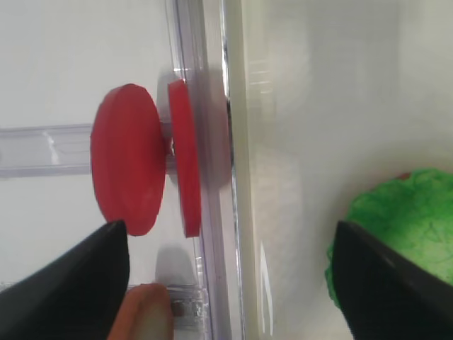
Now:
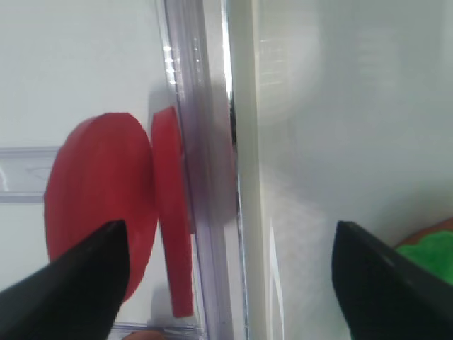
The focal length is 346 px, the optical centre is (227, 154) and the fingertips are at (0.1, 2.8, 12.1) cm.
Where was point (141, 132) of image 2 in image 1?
[152, 106]
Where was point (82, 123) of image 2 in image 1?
[112, 90]
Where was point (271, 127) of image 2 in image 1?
[259, 109]
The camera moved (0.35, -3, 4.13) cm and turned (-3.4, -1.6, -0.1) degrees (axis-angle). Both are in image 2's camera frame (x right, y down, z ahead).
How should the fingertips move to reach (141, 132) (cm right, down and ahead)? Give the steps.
Same point in image 1: (152, 106)
Lens distortion: small
Corrected for the turn = (152, 106) rotated by (3.4, 1.6, 0.1) degrees = (161, 85)
Disparity in y = 85 - 132 = -47 px
Pixels from centre = 85 - 154 = -69 px
Depth = (focal length × move down - pixels from centre × move ahead) / disparity = (346 × (-3) - (-69) × 4.13) / (-47) = (-1038 - (-284.97)) / (-47) = -753.03 / (-47) = 16.0 cm
Right of the camera = (x - centre x) × depth / focal length = (141 - 227) × 16.0 / 346 = -4.0 cm
Down from the camera = (y - centre y) × depth / focal length = (132 - 154) × 16.0 / 346 = -1.0 cm
From the fingertips = (right, down, depth) - fingertips = (-4.0, -1.0, 16.0) - (0.1, 2.8, 12.1) = (-4.1, -3.8, 3.9) cm
Would closing now pinch that exact spot? no
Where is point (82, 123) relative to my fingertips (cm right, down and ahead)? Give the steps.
Same point in image 1: (112, 90)
Lens distortion: small
Corrected for the turn = (112, 90) rotated by (3.4, 1.6, 0.1) degrees = (121, 69)
Disparity in y = 69 - 123 = -54 px
Pixels from centre = 69 - 154 = -85 px
Depth = (focal length × move down - pixels from centre × move ahead) / disparity = (346 × (-3) - (-85) × 4.13) / (-54) = (-1038 - (-351.05)) / (-54) = -686.95 / (-54) = 12.7 cm
Right of the camera = (x - centre x) × depth / focal length = (82 - 227) × 12.7 / 346 = -5.3 cm
Down from the camera = (y - centre y) × depth / focal length = (123 - 154) × 12.7 / 346 = -1.1 cm
From the fingertips = (right, down, depth) - fingertips = (-5.3, -1.1, 12.7) - (0.1, 2.8, 12.1) = (-5.4, -3.9, 0.6) cm
Would closing now pinch that exact spot? no
